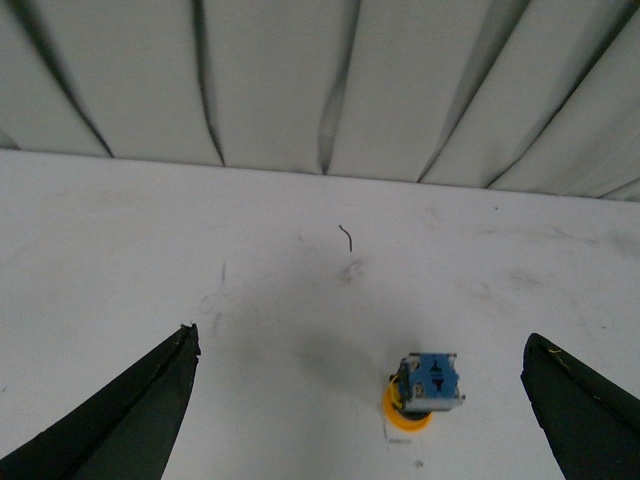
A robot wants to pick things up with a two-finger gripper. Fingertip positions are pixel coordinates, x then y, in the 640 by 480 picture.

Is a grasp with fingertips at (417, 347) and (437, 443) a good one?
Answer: Yes

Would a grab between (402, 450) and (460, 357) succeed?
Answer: Yes

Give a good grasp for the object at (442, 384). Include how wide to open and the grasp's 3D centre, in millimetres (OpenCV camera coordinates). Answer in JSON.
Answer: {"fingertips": [[385, 343], [453, 452]], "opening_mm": 80, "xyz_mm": [65, 101, 270]}

